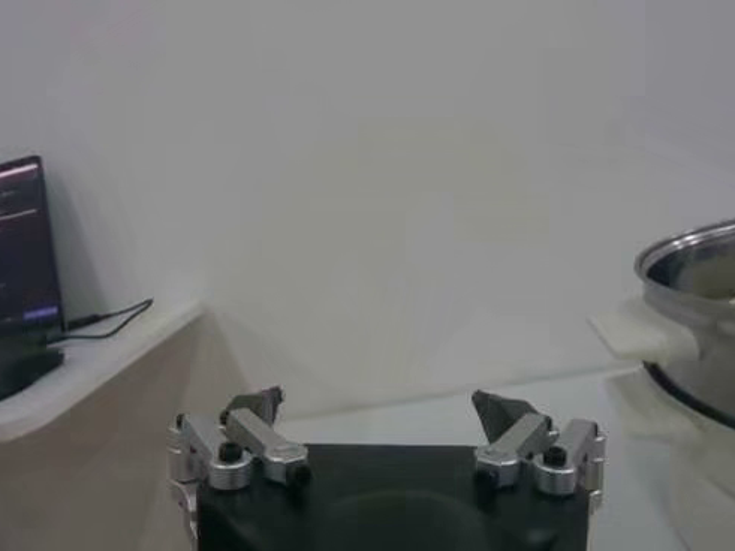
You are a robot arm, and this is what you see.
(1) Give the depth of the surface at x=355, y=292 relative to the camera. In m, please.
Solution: 0.686 metres
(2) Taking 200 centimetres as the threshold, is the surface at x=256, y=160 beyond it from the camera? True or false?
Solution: false
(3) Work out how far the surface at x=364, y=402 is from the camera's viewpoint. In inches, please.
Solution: 28.2 inches
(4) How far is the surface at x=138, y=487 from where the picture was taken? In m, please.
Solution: 0.777 metres
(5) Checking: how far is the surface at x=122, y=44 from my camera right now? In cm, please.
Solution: 64.9 centimetres
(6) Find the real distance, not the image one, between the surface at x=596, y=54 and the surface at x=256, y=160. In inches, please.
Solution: 17.6 inches
